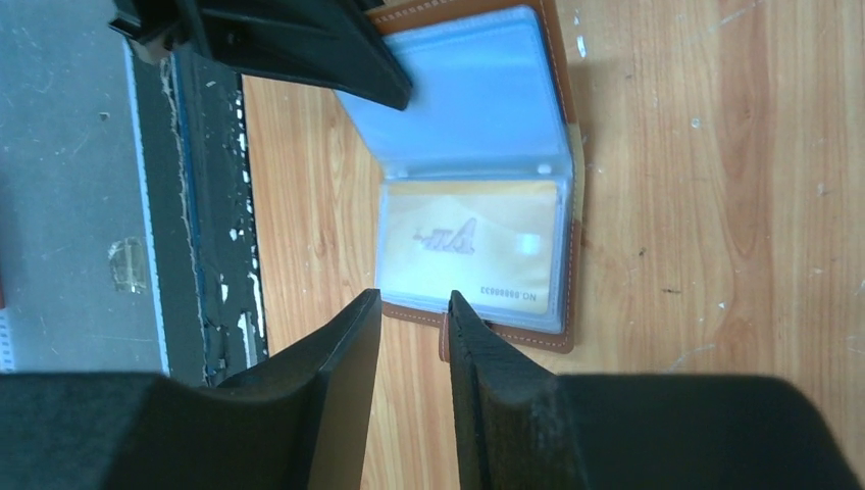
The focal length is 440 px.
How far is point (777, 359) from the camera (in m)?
0.157
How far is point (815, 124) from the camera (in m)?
0.146
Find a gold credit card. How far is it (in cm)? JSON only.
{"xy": [469, 230], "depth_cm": 19.7}
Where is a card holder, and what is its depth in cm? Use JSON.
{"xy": [481, 189], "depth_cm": 19.3}
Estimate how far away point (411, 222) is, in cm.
21.3
